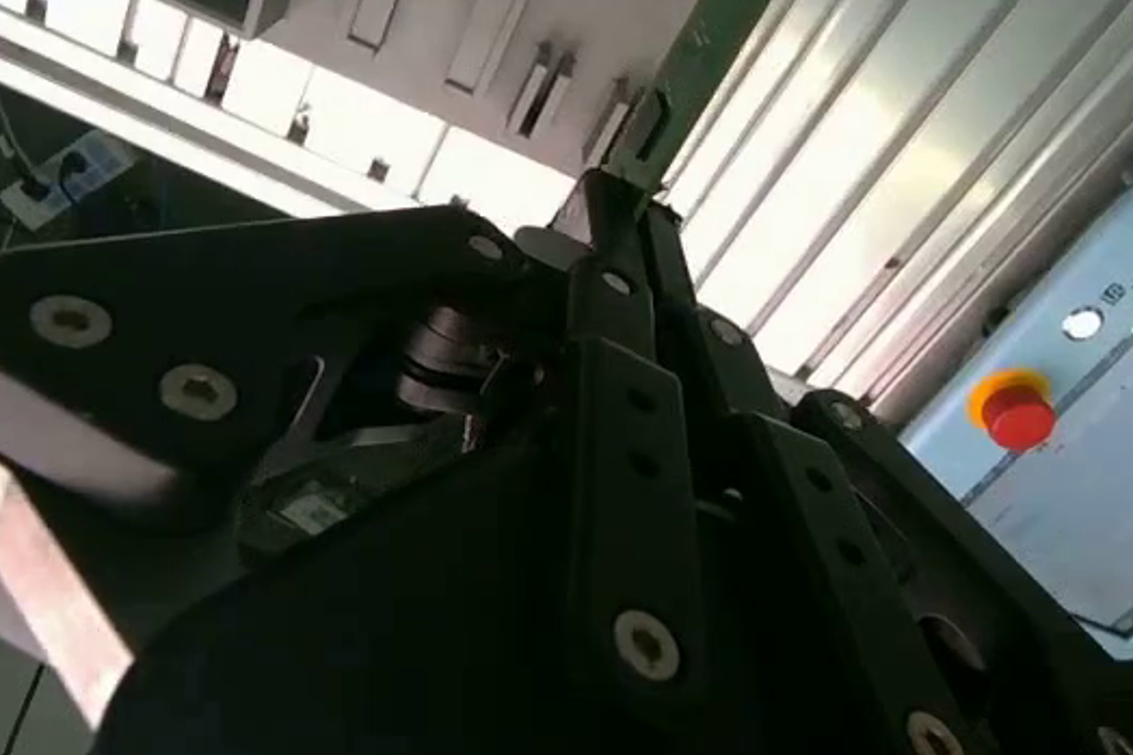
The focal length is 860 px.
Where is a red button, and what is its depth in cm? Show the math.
Pixel: (1015, 407)
Edges: (993, 394), (1040, 442)
Size in pixels = √((1040 - 993)² + (442 - 394)²) = 67 px
Physical size ≈ 3.0 cm
Depth = focal length · physical size / size in pixels = 860 · 3.0 / 67 = 38.5 cm
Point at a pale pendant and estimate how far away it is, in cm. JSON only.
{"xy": [1127, 418], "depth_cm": 40.9}
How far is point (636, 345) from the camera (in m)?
0.109
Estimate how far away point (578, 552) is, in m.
0.069
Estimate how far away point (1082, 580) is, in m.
0.477
